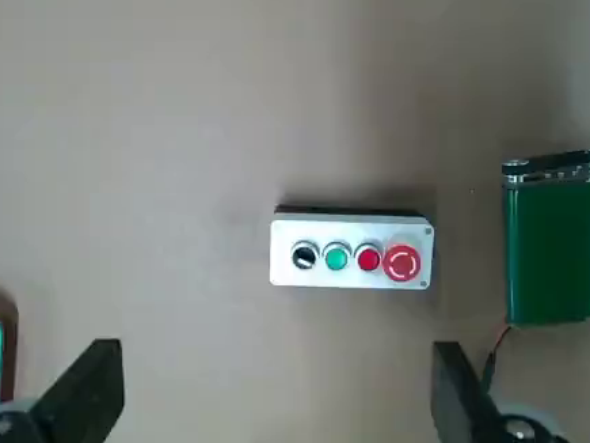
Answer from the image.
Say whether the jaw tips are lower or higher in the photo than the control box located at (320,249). In the photo, the jaw tips appear lower than the control box located at (320,249).
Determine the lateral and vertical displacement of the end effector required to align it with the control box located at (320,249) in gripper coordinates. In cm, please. You'd move 1.4 centimeters right and 7.1 centimeters down.
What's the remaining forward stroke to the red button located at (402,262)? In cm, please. Approx. 37.0 centimeters.
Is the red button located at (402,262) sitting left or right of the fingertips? Right, I think.
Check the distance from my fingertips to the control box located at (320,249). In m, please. About 0.391 meters straight-line.
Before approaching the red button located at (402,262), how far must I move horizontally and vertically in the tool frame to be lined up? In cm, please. Move the gripper 9.6 centimeters right and 8.1 centimeters down.
